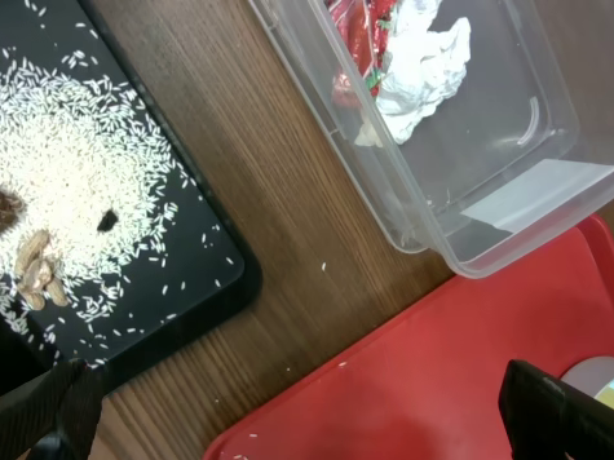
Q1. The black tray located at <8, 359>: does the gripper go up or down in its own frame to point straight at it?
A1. down

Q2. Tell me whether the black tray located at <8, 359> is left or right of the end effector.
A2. left

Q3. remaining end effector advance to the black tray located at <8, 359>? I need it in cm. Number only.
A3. 15.4

